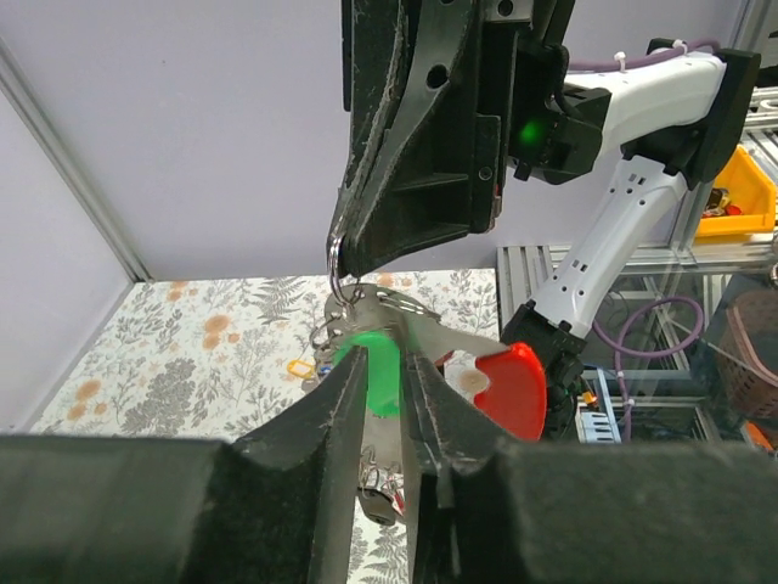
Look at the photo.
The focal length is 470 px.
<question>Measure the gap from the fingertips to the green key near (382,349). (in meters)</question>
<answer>My estimate: 0.003 meters.</answer>
